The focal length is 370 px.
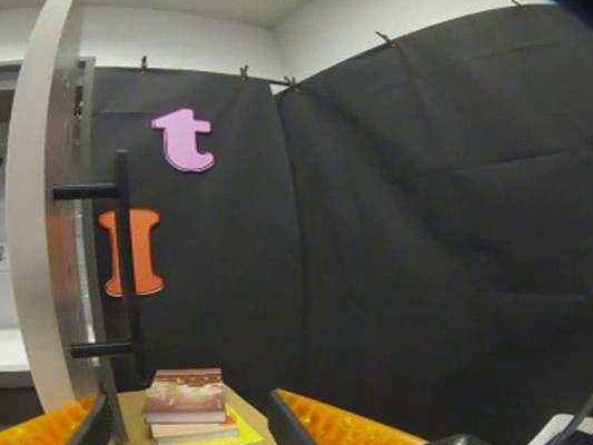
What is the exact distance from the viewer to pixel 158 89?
0.454 meters

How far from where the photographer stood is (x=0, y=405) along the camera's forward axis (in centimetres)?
19.7

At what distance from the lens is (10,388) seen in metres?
0.227

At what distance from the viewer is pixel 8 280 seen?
9.09 inches

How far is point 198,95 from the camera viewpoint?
18.87 inches

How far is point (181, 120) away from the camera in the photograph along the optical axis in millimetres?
453

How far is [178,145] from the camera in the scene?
0.443 metres
